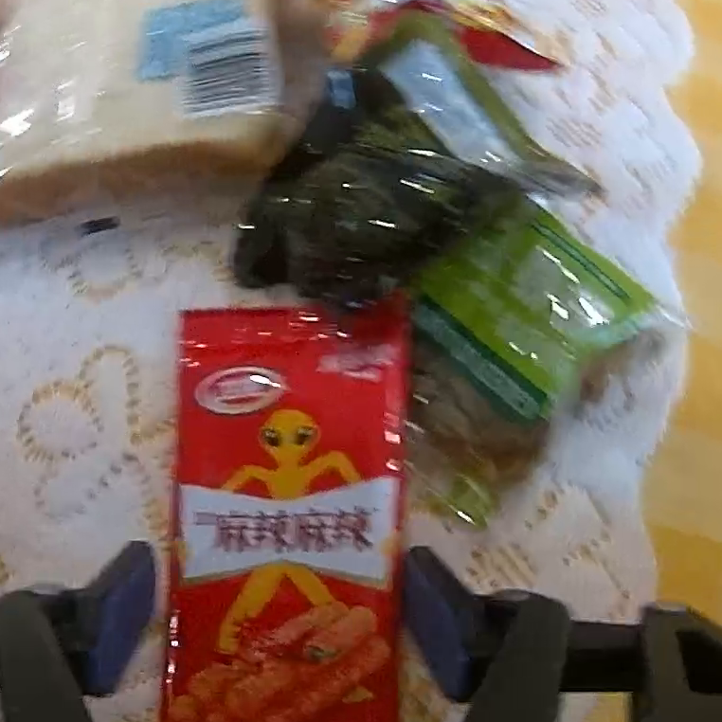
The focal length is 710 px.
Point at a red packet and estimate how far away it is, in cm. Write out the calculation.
Position in the image: (289, 447)
Edge pixels: (173, 522), (400, 528)
Size in pixels = √((400 − 173)² + (528 − 522)²) = 227 px
True size ≈ 5.5 cm
Distance from the camera = focal length × true size ÷ size in pixels = 710 × 5.5 ÷ 227 = 17.2 cm
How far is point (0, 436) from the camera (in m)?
0.197
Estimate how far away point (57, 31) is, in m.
0.214
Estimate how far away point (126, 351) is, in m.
0.201
